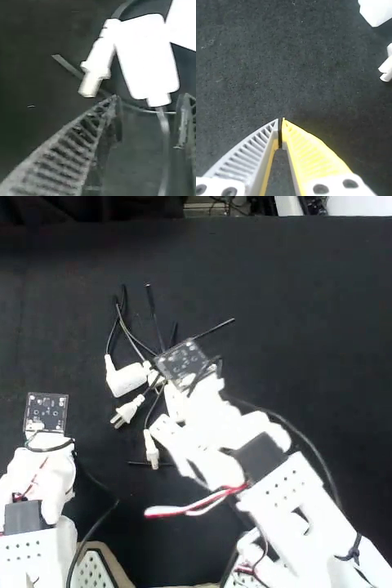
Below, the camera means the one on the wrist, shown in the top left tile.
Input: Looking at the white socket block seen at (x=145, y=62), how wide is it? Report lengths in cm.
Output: Probably around 3.2 centimeters.
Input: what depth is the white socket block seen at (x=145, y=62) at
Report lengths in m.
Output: 0.189 meters from the camera.
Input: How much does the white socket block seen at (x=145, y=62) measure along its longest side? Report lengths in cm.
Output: Maybe 5.5 centimeters.
